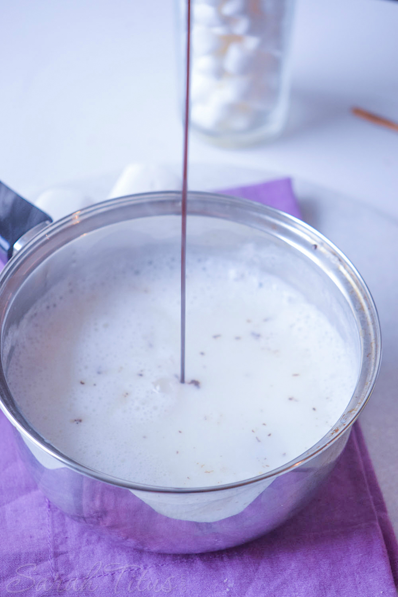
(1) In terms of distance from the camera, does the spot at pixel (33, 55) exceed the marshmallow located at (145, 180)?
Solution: yes
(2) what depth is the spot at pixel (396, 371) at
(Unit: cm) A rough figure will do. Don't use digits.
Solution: fifty-three centimetres
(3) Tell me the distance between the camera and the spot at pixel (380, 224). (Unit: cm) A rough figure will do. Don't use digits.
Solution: sixty centimetres
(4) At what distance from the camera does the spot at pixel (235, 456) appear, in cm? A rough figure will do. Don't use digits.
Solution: forty-seven centimetres
